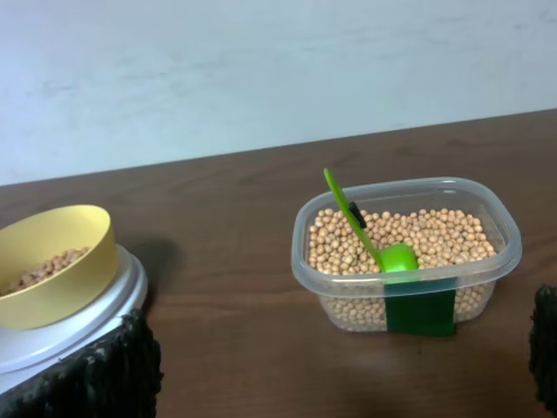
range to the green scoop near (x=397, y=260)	273mm
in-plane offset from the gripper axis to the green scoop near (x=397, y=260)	Right 46mm, down 77mm
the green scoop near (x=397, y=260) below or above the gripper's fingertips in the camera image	Above
